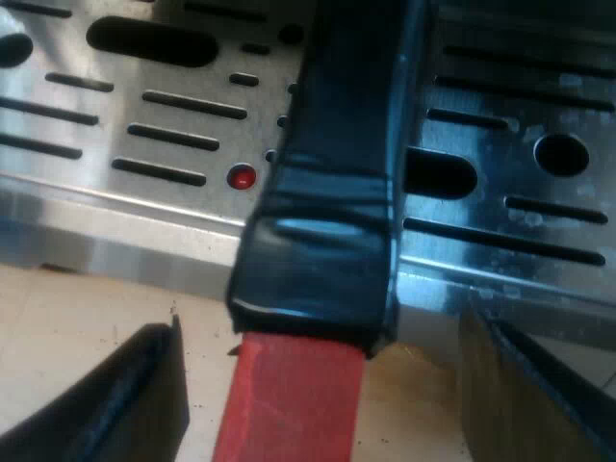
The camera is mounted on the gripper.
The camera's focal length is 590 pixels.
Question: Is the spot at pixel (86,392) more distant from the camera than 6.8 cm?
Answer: Yes

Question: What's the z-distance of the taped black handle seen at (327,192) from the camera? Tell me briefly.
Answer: About 9.9 cm from the camera.

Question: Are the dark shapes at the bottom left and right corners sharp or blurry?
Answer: Blurry

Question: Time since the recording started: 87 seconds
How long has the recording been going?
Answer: 87 seconds

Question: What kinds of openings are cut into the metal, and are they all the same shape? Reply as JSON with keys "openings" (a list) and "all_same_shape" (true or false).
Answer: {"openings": ["narrow slots", "wide rounded slots", "round holes"], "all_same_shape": false}

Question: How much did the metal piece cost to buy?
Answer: Can't tell from the photo.

